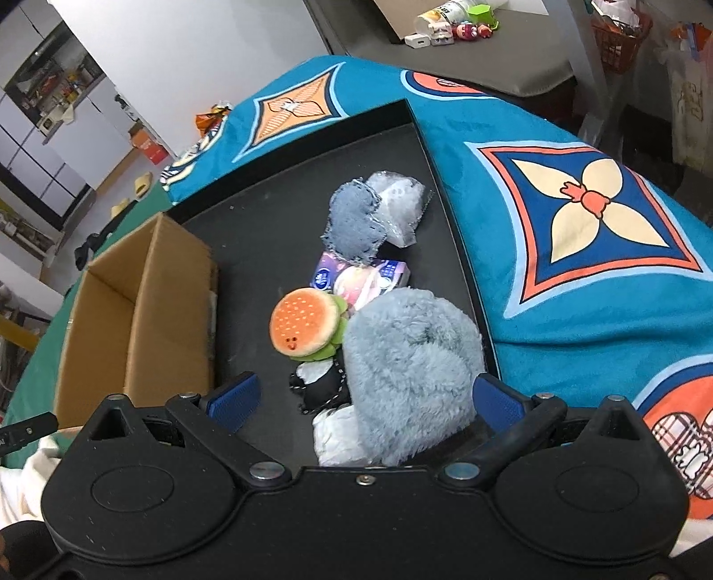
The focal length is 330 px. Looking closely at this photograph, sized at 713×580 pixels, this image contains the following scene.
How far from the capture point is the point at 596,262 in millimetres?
205

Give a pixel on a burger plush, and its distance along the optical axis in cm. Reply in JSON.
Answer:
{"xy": [307, 329], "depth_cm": 21.4}

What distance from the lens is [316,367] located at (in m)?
0.223

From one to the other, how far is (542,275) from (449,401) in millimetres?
132

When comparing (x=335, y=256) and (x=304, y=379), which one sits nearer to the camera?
(x=304, y=379)

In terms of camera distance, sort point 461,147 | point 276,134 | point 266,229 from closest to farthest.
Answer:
point 461,147 < point 266,229 < point 276,134

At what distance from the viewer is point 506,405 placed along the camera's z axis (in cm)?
9.6

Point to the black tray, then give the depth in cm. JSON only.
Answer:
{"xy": [267, 223], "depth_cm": 34.3}

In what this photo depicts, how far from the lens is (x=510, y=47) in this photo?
42.2 cm

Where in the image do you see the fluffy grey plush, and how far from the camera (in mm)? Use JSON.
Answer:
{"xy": [409, 370], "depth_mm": 147}

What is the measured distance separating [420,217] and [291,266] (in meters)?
0.125

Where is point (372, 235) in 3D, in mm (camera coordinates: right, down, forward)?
(4, -42, 233)

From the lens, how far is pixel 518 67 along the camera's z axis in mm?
379

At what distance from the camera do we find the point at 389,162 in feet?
1.044

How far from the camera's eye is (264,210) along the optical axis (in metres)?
0.357

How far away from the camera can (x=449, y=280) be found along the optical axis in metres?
0.241

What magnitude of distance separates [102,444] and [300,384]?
0.607ft

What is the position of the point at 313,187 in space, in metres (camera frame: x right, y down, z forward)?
(-0.056, -0.115, 0.342)

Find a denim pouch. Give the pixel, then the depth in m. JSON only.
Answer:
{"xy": [354, 225], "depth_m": 0.234}

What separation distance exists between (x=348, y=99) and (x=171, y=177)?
0.352 metres

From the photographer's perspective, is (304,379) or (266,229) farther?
(266,229)
